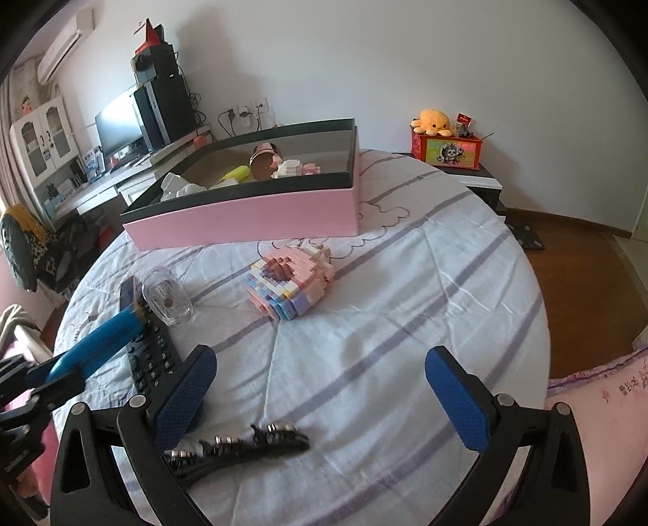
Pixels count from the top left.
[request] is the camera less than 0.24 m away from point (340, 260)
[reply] Yes.
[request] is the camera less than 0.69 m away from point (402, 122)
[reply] No.
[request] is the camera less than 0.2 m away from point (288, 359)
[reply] Yes.
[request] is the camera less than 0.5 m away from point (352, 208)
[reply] Yes.
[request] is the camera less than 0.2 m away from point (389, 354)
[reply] Yes.
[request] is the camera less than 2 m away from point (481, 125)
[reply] Yes.
